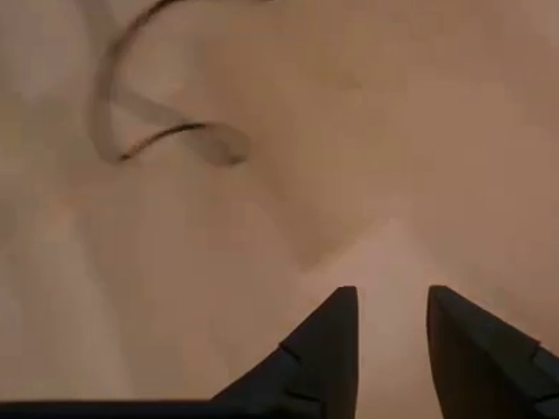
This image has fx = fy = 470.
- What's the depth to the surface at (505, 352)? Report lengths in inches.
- 2.6in
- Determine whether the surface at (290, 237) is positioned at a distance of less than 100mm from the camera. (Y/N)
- N
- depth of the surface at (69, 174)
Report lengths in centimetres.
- 24.9cm
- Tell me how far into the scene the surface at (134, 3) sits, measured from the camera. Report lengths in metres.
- 0.270m
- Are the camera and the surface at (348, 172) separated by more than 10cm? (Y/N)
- Y
